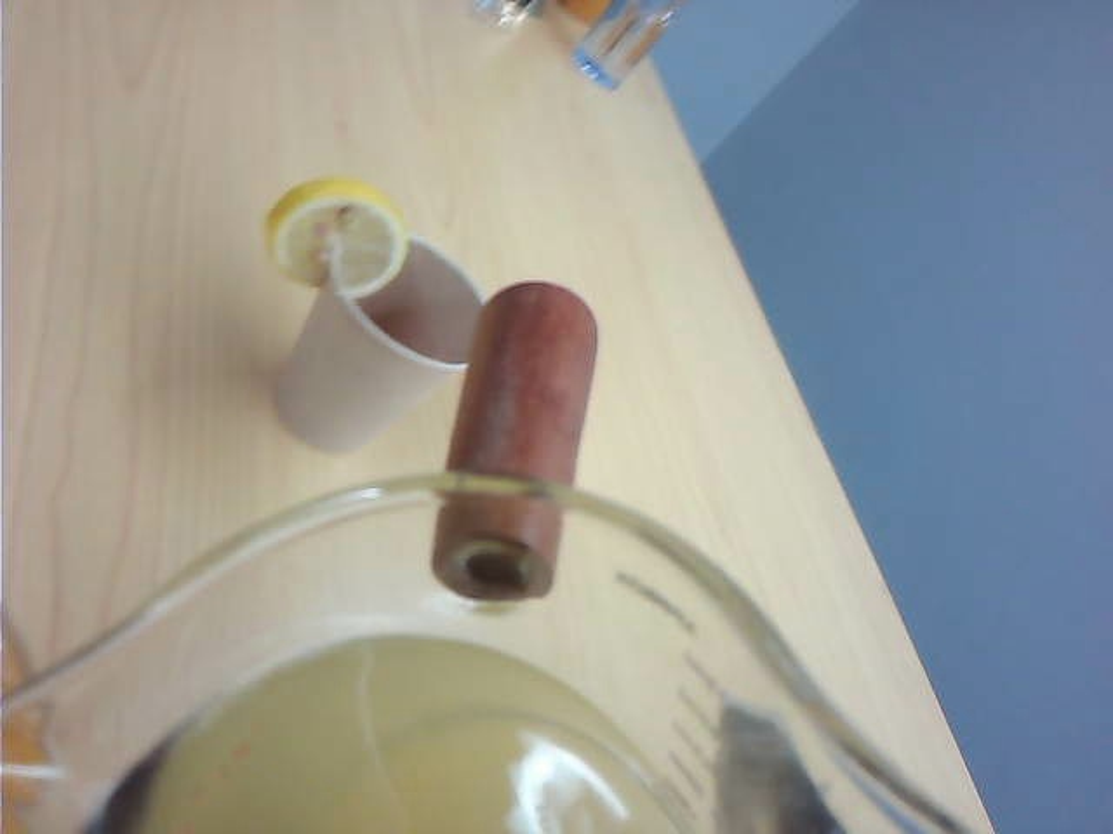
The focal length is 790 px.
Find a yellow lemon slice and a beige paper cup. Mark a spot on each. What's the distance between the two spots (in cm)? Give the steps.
Yellow lemon slice: at (334, 231), depth: about 31.9 cm
Beige paper cup: at (357, 357), depth: about 32.3 cm
Gap across the image: about 5.1 cm
Depth gap = 32.3 - 31.9 = 0.4 cm
Distance = sqrt(gap across the image^2 + depth gap^2) = sqrt(5.1^2 + 0.4^2) = 5.1 cm
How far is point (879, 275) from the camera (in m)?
1.939
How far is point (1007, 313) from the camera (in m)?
1.663
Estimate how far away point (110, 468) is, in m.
0.313
